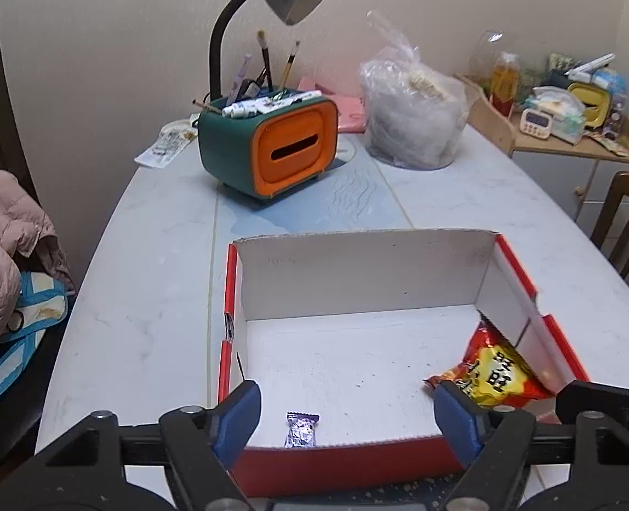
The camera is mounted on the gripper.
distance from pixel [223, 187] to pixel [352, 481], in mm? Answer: ~529 mm
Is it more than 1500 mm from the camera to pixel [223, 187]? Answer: no
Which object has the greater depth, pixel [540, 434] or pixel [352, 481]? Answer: pixel [352, 481]
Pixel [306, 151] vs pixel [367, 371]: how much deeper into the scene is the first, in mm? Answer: ~247 mm
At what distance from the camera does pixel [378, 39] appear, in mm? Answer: ~951 mm
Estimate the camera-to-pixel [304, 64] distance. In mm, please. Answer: ~975 mm
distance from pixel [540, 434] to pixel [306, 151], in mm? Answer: ~600 mm
